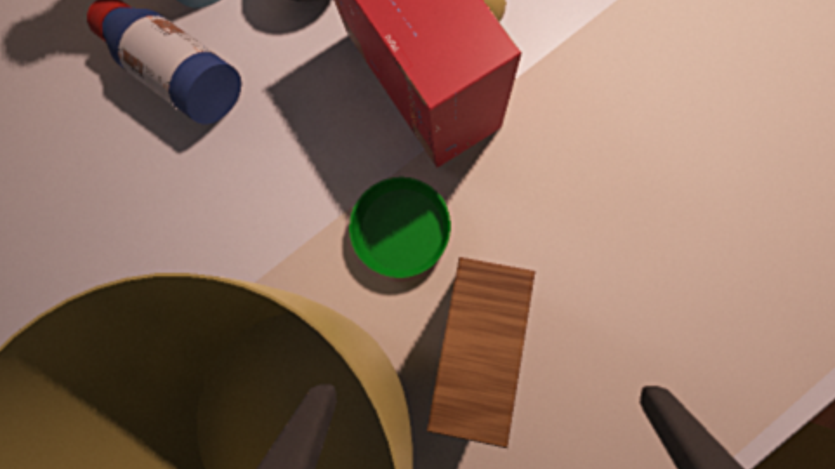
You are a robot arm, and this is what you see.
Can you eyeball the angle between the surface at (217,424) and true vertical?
about 90°

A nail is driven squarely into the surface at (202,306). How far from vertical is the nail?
about 83°

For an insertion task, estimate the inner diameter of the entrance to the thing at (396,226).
about 62 mm

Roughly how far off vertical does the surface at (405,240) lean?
about 90°

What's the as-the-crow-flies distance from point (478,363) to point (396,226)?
about 130 mm

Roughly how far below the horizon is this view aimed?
about 80°

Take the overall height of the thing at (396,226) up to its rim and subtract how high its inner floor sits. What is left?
about 12 mm

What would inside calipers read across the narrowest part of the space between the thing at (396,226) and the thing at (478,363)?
about 13 mm

